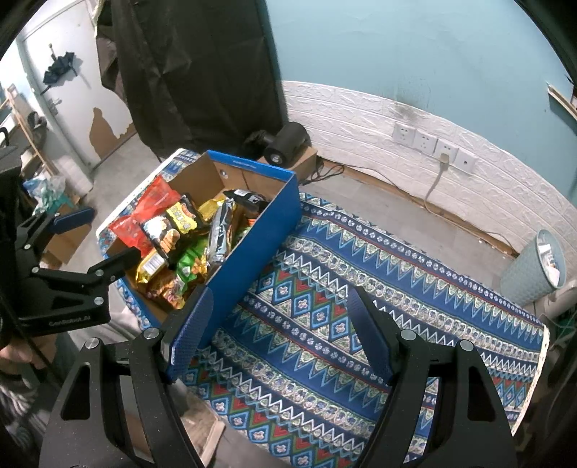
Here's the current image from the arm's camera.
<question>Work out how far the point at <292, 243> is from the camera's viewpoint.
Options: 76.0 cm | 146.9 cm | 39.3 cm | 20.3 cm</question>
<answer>39.3 cm</answer>
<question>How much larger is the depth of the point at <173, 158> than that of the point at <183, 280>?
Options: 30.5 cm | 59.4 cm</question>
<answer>30.5 cm</answer>
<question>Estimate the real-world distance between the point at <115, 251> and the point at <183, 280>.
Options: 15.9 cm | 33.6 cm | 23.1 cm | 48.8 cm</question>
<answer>15.9 cm</answer>
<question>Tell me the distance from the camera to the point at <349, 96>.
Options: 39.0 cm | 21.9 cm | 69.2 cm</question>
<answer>69.2 cm</answer>
